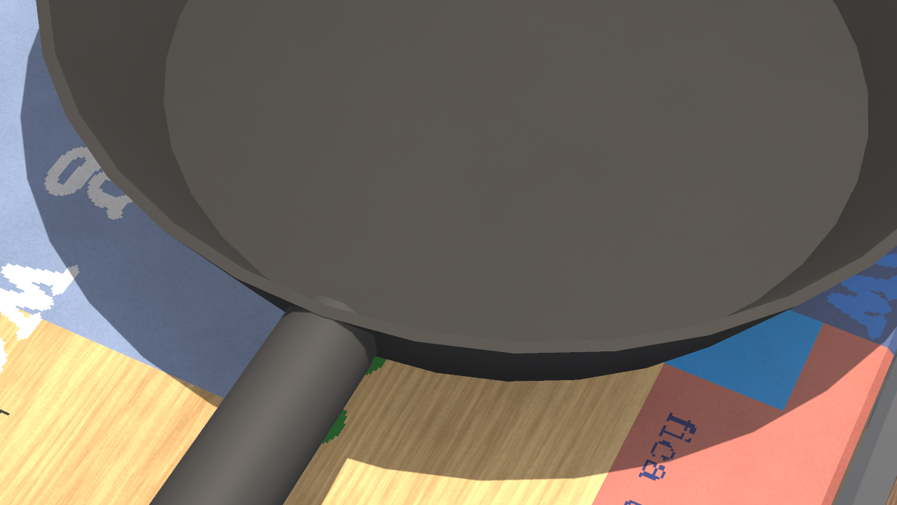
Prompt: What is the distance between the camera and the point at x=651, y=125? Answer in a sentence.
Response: The point at x=651, y=125 has a depth from the camera of 491 millimeters.

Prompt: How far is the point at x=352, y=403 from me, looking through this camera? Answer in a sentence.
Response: The point at x=352, y=403 lies at roughly 440 millimeters from the camera.

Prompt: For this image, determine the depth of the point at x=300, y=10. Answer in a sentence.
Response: Along the camera's viewing axis, the point at x=300, y=10 is 514 millimeters out.

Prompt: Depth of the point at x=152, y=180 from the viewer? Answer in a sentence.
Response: From where the picture was taken, the point at x=152, y=180 is about 446 millimeters away.

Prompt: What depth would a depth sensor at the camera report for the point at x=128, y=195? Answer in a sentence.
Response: The point at x=128, y=195 has a depth from the camera of 419 millimeters.

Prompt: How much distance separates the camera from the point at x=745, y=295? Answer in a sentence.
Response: The z-distance from the camera to the point at x=745, y=295 is 457 millimeters.

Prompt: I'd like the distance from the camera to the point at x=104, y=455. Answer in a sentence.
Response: The point at x=104, y=455 is at a depth of 430 millimeters.

